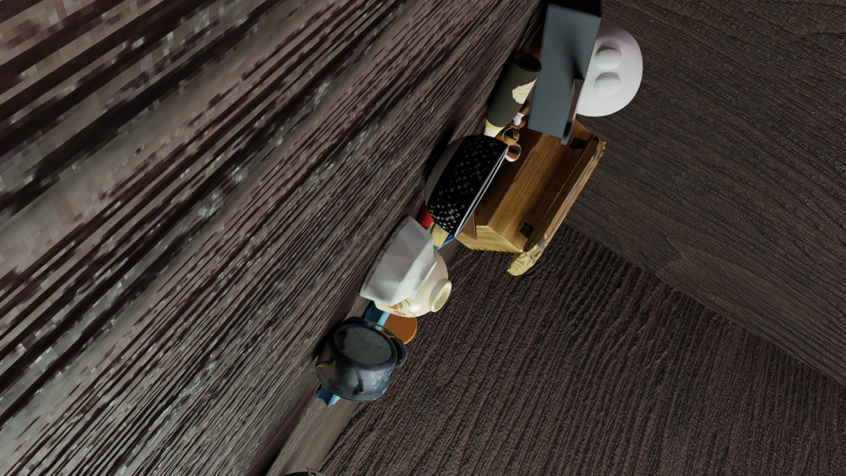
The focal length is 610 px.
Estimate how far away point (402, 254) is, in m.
0.716
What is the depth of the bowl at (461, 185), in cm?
69.3
